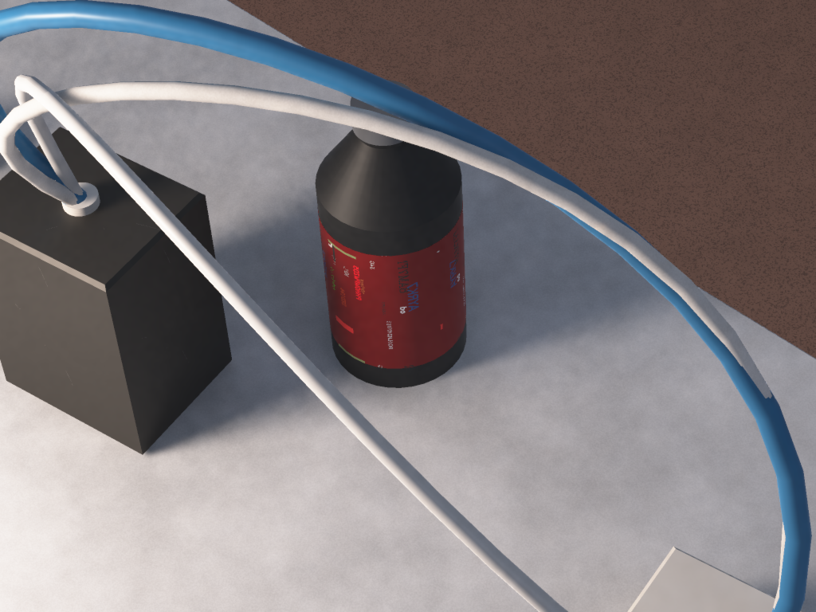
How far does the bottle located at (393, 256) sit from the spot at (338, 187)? Approx. 4.1 centimetres
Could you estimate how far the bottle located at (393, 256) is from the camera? Approx. 94.3 centimetres
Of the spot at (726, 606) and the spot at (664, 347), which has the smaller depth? The spot at (726, 606)
